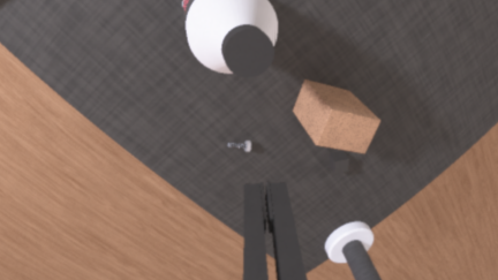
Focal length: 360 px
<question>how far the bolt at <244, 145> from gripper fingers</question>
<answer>around 32.7 cm</answer>
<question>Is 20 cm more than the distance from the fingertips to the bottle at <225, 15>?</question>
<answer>yes</answer>
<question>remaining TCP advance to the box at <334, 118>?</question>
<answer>around 19.4 cm</answer>
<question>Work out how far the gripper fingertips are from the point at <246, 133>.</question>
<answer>around 33.0 cm</answer>
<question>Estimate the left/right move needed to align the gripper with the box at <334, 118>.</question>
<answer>right by 9.9 cm</answer>
